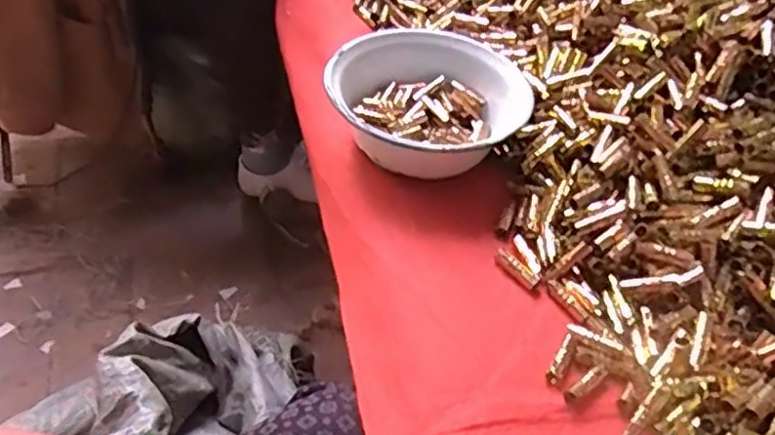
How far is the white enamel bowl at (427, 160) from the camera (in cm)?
60.8
